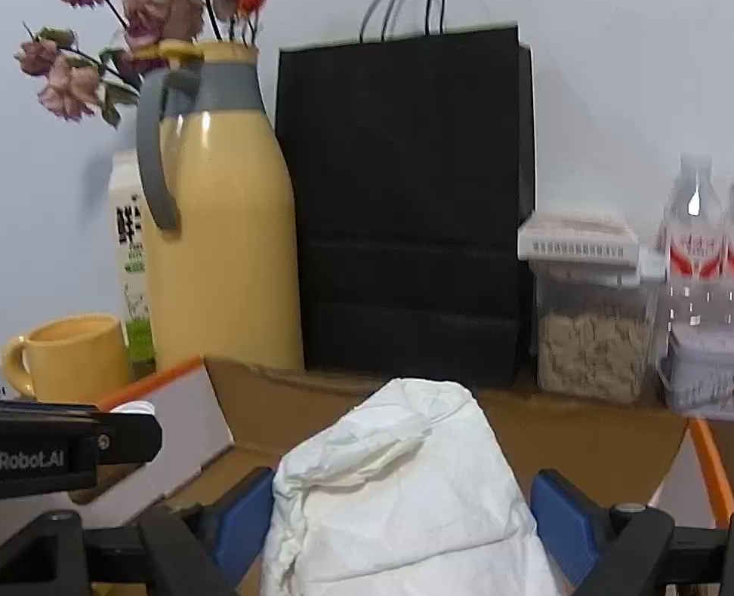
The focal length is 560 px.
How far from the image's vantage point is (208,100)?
1.429 feet

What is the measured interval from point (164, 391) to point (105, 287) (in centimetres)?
59.4

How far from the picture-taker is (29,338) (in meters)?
0.447

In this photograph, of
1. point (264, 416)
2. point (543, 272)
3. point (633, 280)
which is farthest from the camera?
point (543, 272)

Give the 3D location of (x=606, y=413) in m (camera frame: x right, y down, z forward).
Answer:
(0.132, 0.063, 0.285)

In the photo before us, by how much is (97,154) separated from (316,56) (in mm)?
469

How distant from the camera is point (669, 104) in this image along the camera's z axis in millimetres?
493

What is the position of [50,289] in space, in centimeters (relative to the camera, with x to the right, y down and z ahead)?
(-58.8, -2.7, 92.4)

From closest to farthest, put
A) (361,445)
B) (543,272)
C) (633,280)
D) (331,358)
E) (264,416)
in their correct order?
(361,445)
(264,416)
(633,280)
(543,272)
(331,358)

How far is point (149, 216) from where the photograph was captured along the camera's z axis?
0.442 meters

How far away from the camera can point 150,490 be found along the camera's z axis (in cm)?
31.8

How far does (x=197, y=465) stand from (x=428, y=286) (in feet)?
0.867

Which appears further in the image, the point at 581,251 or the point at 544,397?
the point at 544,397

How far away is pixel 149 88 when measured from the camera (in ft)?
1.254

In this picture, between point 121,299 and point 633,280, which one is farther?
point 121,299

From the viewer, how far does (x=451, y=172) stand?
0.488m

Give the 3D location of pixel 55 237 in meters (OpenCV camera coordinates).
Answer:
(-0.556, -0.118, 0.890)

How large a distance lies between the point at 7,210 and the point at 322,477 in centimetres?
109.9

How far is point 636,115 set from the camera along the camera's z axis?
1.674ft

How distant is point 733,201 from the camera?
1.551 feet

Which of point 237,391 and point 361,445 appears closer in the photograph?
point 361,445

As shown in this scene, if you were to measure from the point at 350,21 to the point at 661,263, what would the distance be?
1.440ft

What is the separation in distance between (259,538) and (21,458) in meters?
0.062
